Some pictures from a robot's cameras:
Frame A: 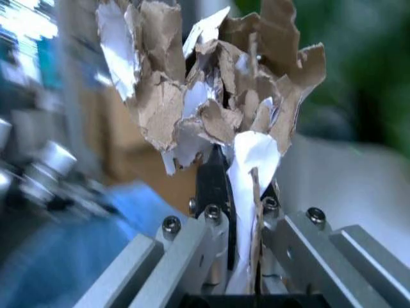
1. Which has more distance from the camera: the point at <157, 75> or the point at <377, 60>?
The point at <377, 60>.
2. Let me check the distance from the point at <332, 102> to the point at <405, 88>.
Around 69 mm.
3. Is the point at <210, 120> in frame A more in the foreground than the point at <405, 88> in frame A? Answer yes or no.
Yes.
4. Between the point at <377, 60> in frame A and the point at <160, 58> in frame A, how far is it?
Around 244 mm.
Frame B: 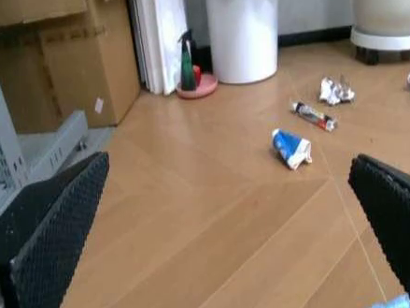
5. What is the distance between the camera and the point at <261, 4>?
Around 1396 mm.
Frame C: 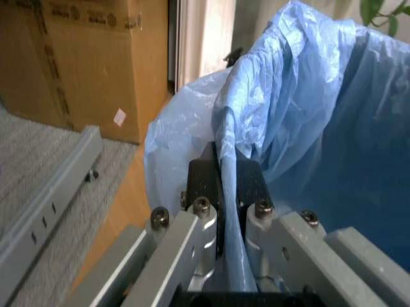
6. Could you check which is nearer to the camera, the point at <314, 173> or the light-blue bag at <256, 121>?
The light-blue bag at <256, 121>.
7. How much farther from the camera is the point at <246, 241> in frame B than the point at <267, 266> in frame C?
625 mm.
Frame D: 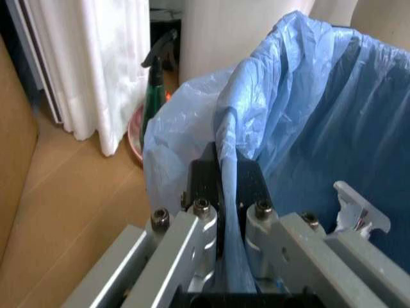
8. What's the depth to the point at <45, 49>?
Around 410 mm.
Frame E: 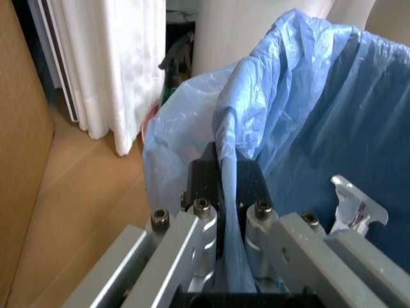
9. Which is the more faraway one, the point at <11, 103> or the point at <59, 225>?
The point at <59, 225>.
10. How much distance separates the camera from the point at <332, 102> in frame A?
Around 264 mm.
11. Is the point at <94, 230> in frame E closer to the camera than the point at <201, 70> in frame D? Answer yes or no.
Yes.
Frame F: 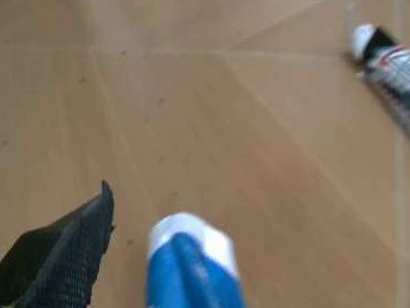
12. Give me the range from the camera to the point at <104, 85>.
Around 456 mm.
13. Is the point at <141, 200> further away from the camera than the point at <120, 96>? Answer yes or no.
No.
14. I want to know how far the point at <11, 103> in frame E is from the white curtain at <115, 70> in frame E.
Around 172 mm.
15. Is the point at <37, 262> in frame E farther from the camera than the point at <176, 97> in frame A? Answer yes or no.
Yes.
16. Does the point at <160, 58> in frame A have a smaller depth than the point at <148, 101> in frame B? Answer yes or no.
Yes.
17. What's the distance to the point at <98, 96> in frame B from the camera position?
Around 1306 mm.
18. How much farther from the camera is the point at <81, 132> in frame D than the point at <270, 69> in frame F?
108 mm.
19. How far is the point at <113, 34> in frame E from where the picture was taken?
Around 376 mm.
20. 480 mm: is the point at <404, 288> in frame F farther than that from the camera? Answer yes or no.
No.
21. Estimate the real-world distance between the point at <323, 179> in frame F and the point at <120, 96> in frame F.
Around 253 mm.
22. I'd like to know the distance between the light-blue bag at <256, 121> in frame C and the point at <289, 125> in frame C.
Around 45 mm.
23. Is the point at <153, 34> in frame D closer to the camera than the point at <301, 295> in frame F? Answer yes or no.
No.
